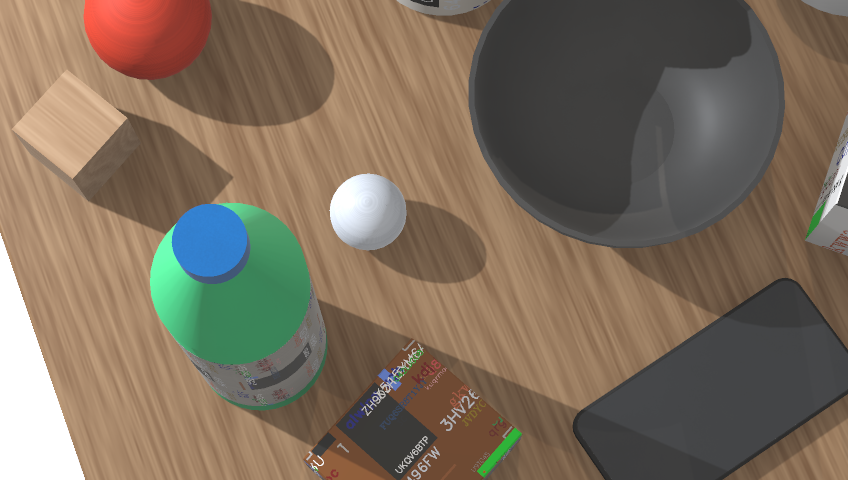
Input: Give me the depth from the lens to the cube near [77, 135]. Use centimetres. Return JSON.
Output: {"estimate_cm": 87.7}
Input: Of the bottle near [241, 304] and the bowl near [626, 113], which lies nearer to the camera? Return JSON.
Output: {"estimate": "bottle"}
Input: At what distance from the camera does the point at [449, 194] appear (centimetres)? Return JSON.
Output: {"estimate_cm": 91.2}
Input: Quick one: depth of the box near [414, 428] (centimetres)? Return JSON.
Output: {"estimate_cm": 85.3}
